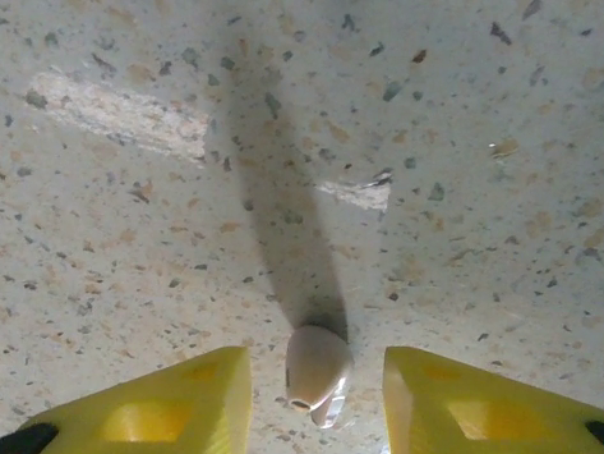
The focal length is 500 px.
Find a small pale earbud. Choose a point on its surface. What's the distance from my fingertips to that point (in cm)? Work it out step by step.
Where the fingertips would meet: pixel (315, 370), depth ≈ 9.3 cm
Small pale earbud: pixel (319, 357), depth ≈ 10.2 cm
Forward = object depth - fingertip depth = 10.2 - 9.3 = 0.9 cm
Right of the fingertips ≈ 0.1 cm
Down from the fingertips ≈ 0.1 cm
Distance = sqrt(forward^2 + right^2 + down^2) = sqrt(0.9^2 + 0.1^2 + 0.1^2) = 0.9 cm
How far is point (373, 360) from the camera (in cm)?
11.3
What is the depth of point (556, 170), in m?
0.085
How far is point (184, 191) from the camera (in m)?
0.094
